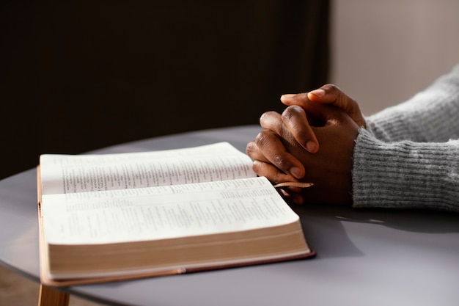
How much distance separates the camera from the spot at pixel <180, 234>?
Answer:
approx. 70.4 cm
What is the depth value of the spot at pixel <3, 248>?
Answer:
approx. 73.1 cm
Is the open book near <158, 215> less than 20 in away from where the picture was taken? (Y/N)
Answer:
N
